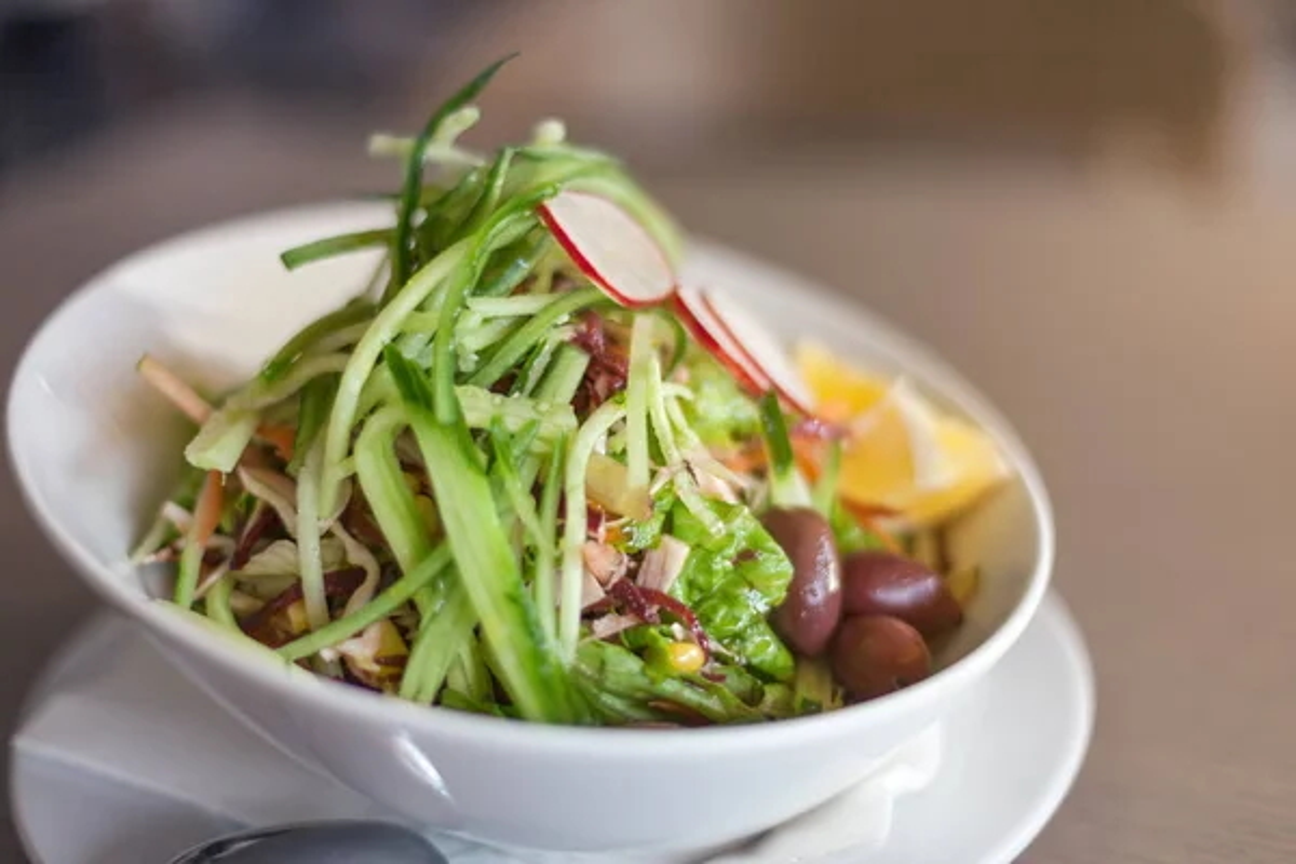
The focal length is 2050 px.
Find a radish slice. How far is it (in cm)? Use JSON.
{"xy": [610, 249], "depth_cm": 36.7}
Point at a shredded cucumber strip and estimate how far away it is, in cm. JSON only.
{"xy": [482, 554], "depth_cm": 31.8}
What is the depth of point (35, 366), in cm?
35.6
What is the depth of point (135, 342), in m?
0.38
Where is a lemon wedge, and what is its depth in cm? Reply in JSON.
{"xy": [901, 443], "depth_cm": 40.8}
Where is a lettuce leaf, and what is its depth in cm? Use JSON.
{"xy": [735, 584], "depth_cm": 34.8}
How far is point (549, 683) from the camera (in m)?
0.32
